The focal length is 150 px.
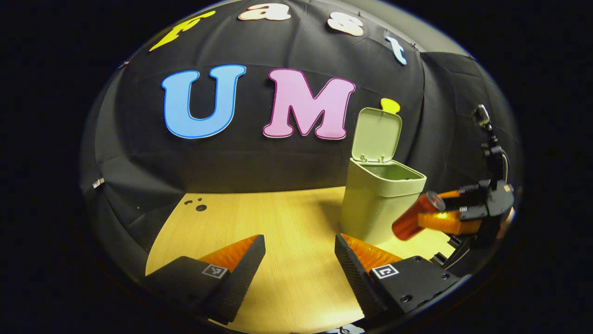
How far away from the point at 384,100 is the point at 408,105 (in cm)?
23.3

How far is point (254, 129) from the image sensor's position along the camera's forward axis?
1.654 ft

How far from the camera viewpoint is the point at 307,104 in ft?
1.627

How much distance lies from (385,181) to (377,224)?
0.488ft

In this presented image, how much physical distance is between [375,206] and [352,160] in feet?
0.598

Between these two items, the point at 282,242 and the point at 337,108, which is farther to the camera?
the point at 337,108

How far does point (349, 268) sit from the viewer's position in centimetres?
9.0

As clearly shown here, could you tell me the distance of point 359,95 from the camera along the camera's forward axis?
51.7cm

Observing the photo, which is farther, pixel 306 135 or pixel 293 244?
pixel 306 135

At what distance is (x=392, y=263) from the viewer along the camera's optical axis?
2.63 inches

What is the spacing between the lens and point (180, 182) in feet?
1.775

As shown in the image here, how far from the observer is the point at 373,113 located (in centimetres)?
40.4

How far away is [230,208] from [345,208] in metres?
0.464

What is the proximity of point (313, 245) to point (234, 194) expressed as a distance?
47.2cm

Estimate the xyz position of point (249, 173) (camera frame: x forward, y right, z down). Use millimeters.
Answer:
(612, -209, 5)

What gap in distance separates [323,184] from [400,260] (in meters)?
0.655

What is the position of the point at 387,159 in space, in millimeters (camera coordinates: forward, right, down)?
(483, 336, -52)

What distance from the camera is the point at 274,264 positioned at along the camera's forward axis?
13.00 inches

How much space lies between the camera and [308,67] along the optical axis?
0.423 meters

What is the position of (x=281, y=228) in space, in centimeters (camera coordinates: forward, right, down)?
(48.3, -5.7, 22.6)
